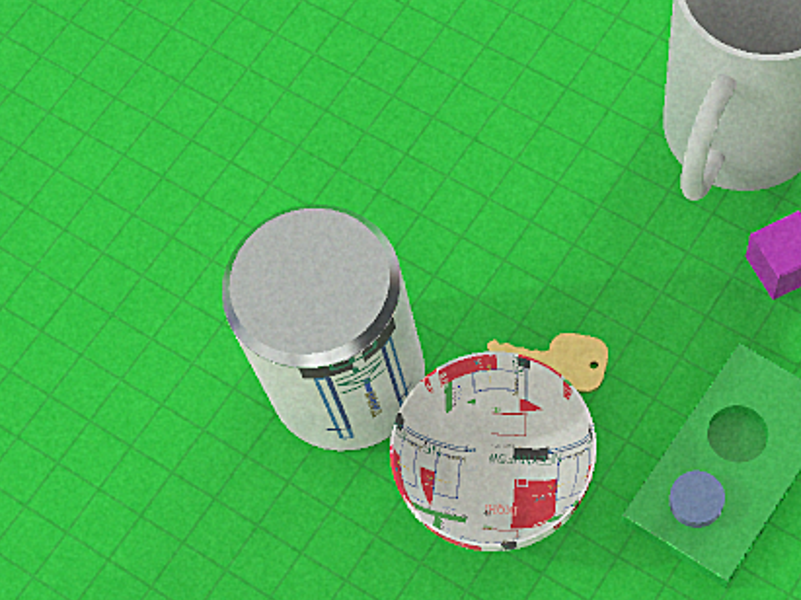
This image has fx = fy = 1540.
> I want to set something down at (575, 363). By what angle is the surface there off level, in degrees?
0°
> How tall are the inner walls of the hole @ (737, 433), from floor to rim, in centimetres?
1.0 centimeters
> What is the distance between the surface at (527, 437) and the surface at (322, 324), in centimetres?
13.2 centimeters
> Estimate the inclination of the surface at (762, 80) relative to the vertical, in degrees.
0°
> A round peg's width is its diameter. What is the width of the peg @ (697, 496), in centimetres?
2.4 centimeters
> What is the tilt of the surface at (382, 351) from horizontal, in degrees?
90°
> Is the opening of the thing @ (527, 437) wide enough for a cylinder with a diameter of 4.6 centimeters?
Yes
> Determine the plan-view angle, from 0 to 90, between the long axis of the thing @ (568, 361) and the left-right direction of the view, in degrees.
15°
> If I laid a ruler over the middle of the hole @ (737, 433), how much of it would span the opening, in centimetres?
2.8 centimeters
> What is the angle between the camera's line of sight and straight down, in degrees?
26°
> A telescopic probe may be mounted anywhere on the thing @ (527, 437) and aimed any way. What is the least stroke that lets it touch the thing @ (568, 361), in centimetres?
1.9 centimeters
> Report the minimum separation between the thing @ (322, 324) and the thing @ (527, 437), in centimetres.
0.5 centimeters
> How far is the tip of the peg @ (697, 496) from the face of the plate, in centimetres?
0.8 centimeters
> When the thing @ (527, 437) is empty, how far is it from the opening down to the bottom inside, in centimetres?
3.8 centimeters
